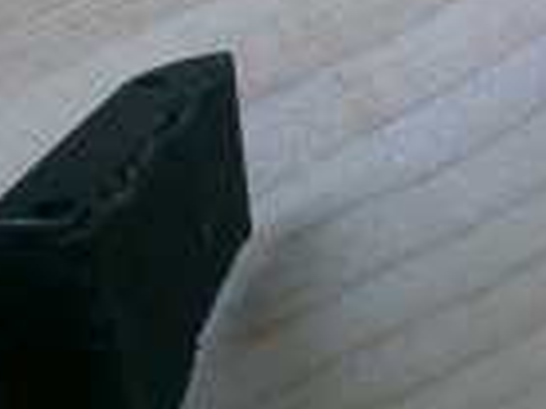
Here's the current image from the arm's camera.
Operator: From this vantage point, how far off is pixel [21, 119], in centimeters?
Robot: 12.7
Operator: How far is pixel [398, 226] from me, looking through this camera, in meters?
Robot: 0.112
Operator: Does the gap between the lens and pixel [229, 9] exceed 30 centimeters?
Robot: no
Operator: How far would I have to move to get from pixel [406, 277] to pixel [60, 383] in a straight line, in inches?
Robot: 1.9
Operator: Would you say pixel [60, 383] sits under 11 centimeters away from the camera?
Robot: yes
